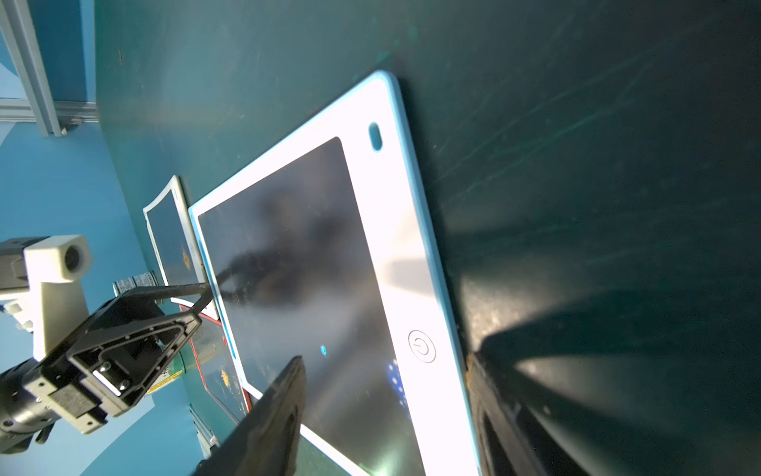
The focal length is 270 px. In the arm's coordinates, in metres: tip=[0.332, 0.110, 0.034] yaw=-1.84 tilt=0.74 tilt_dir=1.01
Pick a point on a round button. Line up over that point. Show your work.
Round button: at (421, 346)
Spot straight below the gripper: (413, 348)
Offset right in the picture ≈ 0.004 m
Offset up in the picture ≈ 0.002 m
Picture right, in the arm's axes = (cos(yaw), sin(yaw)) = (cos(-1.84), sin(-1.84)) = (-0.266, -0.964)
Picture up, in the arm's axes = (-sin(yaw), cos(yaw)) = (0.964, -0.266)
Move = offset right * picture right + offset up * picture up = 0.004 * (-0.266, -0.964) + 0.002 * (0.964, -0.266) = (0.001, -0.004) m
Goal = tip + move = (0.332, 0.110) + (0.001, -0.004) = (0.333, 0.106) m
Length of the move = sqrt(0.001^2 + (-0.004)^2) = 0.004 m
Already lined up (within 0.02 m)? 0.004 < 0.02, so yes
